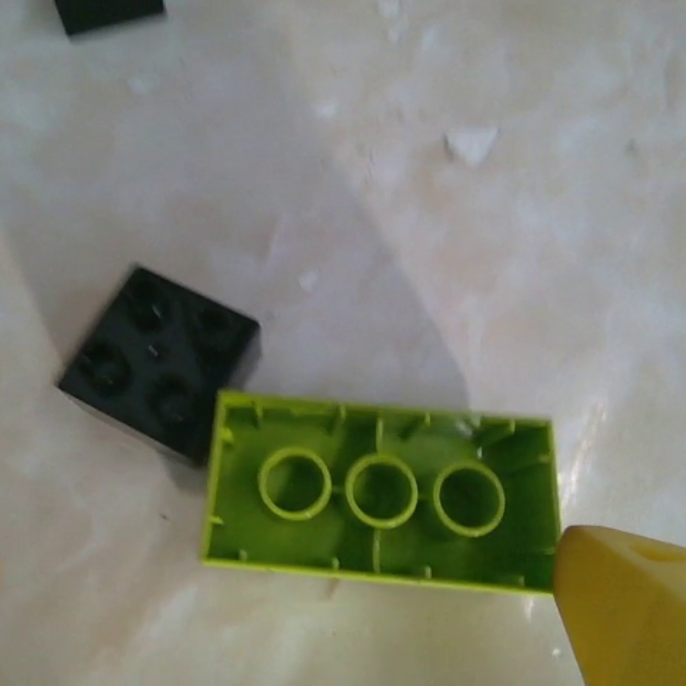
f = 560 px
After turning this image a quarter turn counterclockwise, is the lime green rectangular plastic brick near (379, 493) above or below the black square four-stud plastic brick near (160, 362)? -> above
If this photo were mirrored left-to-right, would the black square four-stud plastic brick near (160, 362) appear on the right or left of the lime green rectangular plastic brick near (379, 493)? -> right
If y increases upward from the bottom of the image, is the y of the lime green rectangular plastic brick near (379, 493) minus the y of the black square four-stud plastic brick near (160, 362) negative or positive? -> negative
